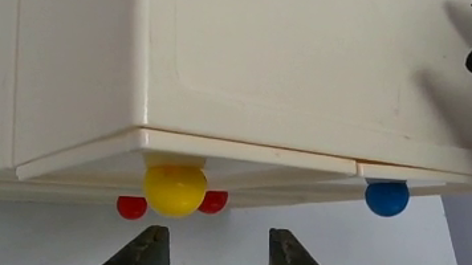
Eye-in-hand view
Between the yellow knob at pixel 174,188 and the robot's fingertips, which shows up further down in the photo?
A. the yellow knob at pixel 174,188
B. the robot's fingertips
B
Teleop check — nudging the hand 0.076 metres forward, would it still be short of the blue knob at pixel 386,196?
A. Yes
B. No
B
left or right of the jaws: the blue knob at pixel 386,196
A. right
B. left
A
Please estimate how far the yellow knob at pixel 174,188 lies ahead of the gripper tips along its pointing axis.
1.2 centimetres
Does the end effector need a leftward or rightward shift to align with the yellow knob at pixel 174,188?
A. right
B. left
B
